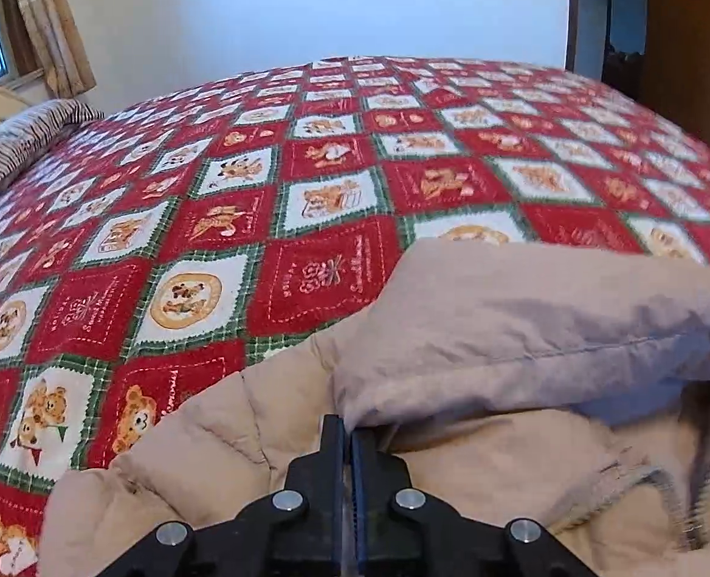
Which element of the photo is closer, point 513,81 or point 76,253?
point 76,253

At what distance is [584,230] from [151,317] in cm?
31.4

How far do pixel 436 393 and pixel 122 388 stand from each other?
18.2 cm

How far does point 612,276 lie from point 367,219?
7.18 inches

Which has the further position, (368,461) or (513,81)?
(513,81)

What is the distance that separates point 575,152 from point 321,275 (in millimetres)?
345

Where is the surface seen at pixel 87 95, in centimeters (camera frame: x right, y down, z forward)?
(-117.9, -92.1, 120.6)

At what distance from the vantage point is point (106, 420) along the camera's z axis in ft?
0.557

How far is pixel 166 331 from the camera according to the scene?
212 millimetres

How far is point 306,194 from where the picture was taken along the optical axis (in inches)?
12.25

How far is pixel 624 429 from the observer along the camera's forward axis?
0.102m

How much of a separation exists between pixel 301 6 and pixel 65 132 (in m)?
1.203

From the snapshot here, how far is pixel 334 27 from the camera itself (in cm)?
149.0

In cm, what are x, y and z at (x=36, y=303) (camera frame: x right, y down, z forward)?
(-27.0, 0.4, 23.3)

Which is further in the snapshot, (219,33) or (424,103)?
(219,33)

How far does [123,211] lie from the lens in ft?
1.089

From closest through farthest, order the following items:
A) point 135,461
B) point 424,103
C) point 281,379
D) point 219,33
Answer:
1. point 135,461
2. point 281,379
3. point 424,103
4. point 219,33

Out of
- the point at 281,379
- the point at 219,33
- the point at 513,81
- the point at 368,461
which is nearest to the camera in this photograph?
the point at 368,461

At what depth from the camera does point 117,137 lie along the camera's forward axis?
2.097ft

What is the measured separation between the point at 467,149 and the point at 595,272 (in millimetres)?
277

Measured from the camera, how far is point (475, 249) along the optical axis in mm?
140

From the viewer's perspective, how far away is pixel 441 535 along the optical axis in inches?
2.32

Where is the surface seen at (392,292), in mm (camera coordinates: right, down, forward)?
(14, 2, 138)
